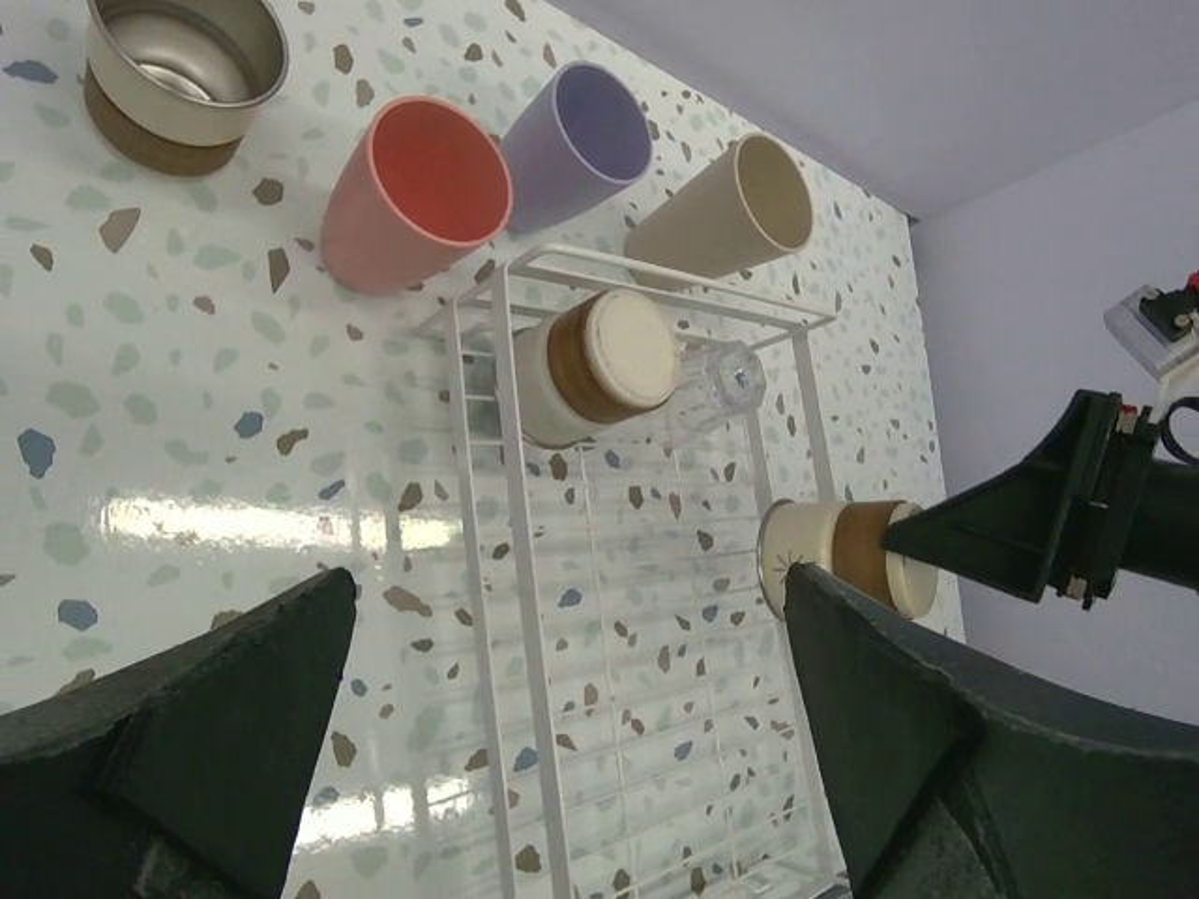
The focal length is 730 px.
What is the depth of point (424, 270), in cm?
38.8
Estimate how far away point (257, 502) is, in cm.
37.2
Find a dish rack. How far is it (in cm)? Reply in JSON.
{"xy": [639, 682], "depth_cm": 51.0}
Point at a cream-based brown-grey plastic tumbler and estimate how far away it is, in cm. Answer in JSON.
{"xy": [739, 216], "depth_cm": 48.4}
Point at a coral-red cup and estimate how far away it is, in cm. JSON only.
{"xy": [422, 195], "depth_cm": 40.7}
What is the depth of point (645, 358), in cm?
38.6
